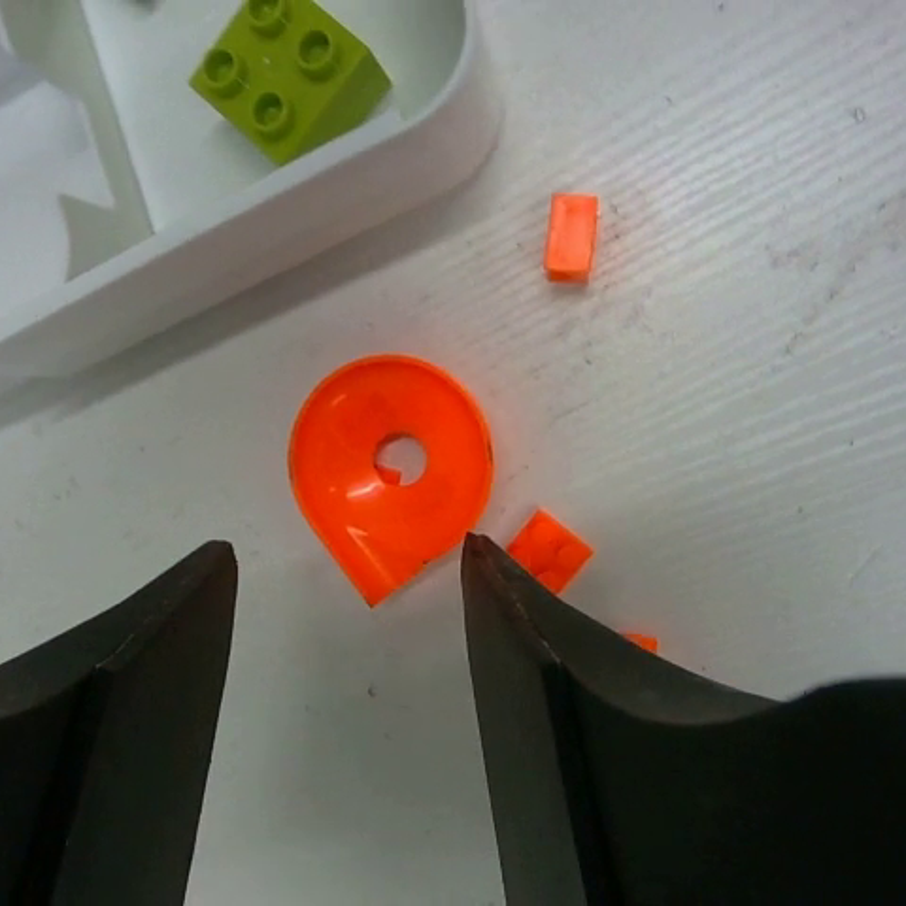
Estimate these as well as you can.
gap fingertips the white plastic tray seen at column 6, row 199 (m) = 0.147
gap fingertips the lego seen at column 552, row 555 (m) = 0.053
